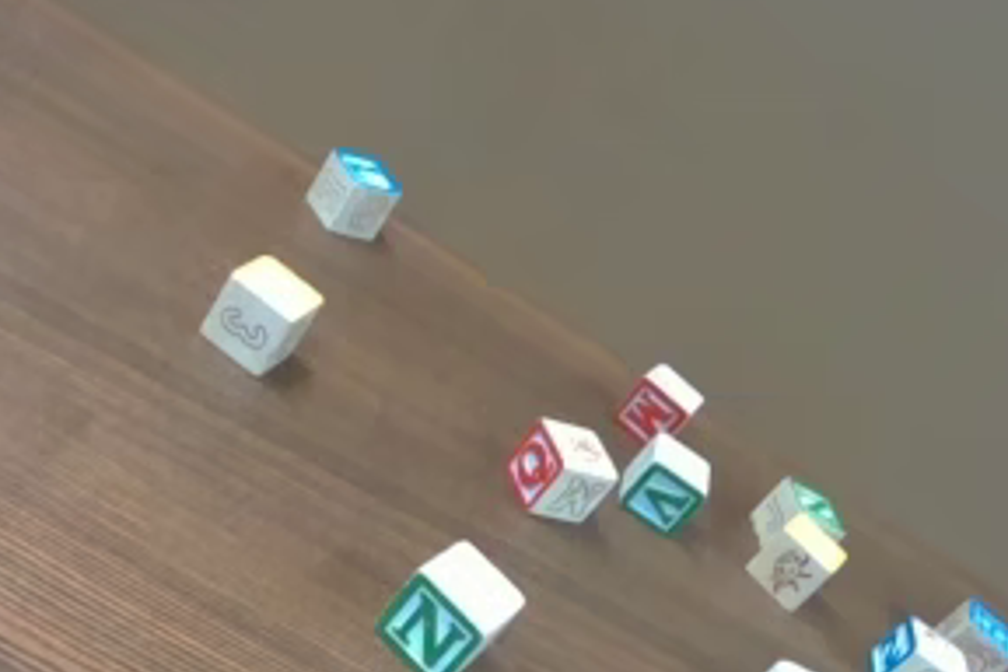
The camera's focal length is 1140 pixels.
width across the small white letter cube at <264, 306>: 3.4 centimetres
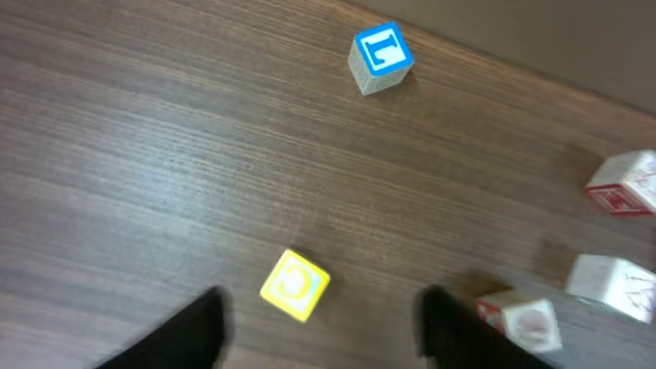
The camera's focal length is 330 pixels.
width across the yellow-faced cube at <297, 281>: 3.0 centimetres
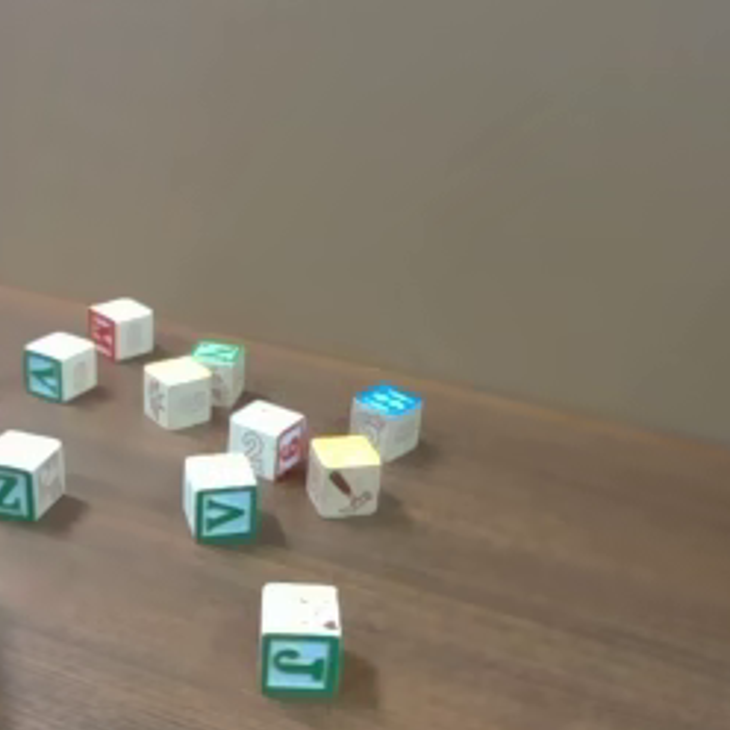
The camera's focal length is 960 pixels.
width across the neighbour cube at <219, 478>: 3.4 centimetres
